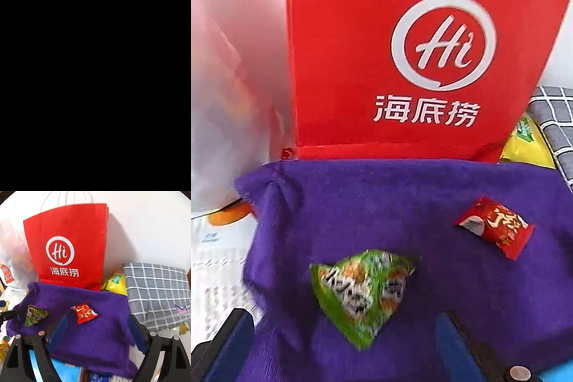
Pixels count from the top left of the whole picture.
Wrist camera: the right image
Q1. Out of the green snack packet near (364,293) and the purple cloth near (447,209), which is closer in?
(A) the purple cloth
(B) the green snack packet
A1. B

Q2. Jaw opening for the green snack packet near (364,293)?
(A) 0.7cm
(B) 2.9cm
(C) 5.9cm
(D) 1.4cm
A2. C

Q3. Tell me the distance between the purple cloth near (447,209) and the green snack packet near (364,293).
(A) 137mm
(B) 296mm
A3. A

